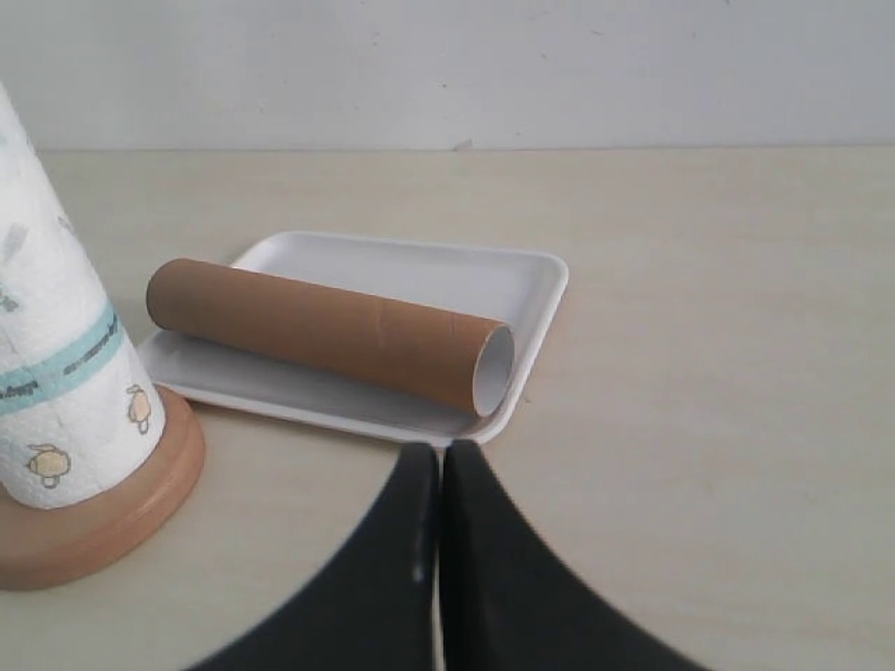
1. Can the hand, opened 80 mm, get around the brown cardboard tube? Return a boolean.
True
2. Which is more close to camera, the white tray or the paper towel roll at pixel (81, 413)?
The paper towel roll.
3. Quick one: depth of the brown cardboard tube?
357 mm.
